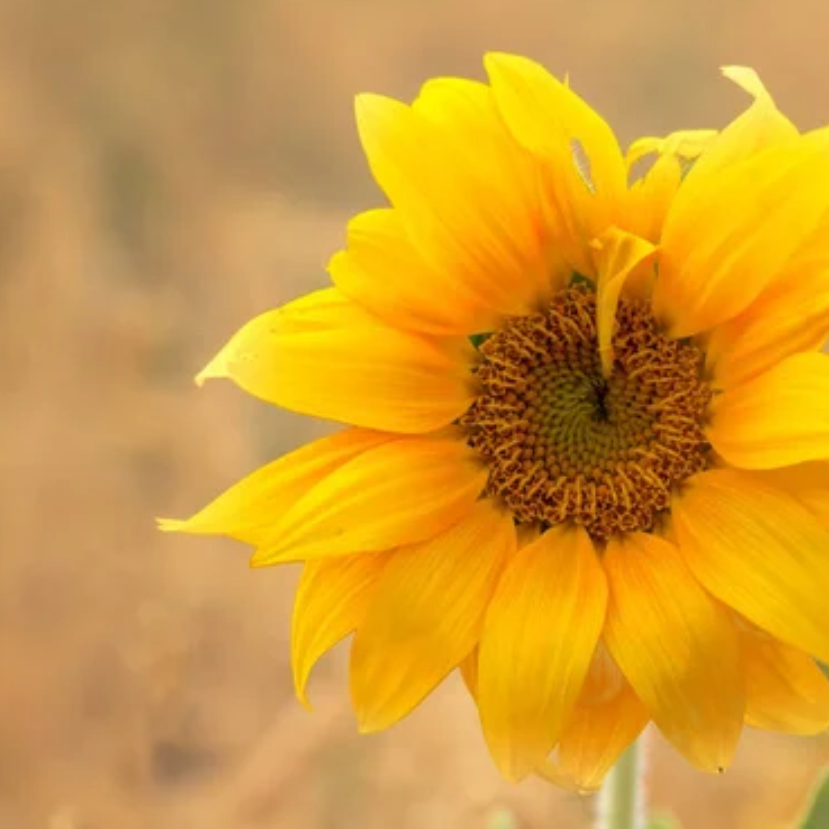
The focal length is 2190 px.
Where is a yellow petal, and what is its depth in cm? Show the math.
Location: (347, 367)
Edge pixels: (225, 344), (472, 392)
Apparent size = √((472 - 225)² + (392 - 344)²) = 252 px
Actual size ≈ 4.4 cm
Depth = focal length × actual size / apparent size = 2190 × 4.4 / 252 = 38.2 cm
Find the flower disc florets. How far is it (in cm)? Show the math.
Location: (589, 416)
Edge pixels: (477, 371), (708, 463)
Apparent size = √((708 - 477)² + (463 - 371)²) = 249 px
Actual size ≈ 4.5 cm
Depth = focal length × actual size / apparent size = 2190 × 4.5 / 249 = 39.6 cm
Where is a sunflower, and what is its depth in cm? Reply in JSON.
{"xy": [598, 425], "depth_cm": 39.6}
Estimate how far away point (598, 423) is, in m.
0.396
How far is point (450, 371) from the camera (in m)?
0.393
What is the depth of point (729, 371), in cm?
38.3
